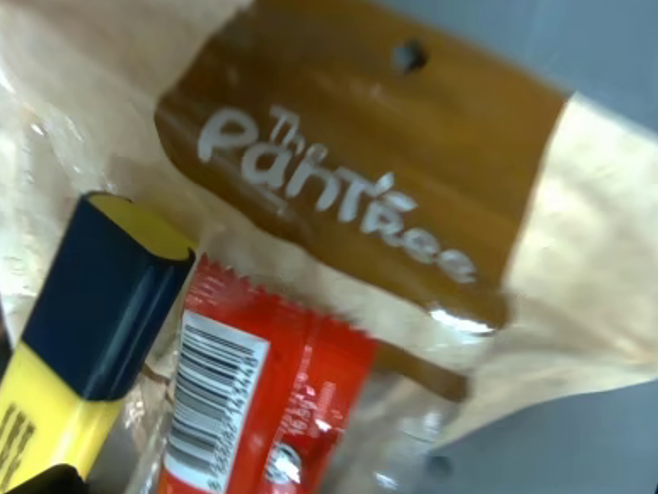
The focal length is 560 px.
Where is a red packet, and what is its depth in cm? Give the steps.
Pixel: (275, 361)
Endpoints: (170, 430), (317, 491)
Span in the image = √((317 - 170)² + (491 - 430)²) = 159 px
Actual span ≈ 2.9 cm
Distance from the camera = focal length × actual span / span in the image = 560 × 2.9 / 159 = 10.2 cm
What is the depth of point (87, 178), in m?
0.107
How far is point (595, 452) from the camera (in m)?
0.138
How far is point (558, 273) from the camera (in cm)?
10.6
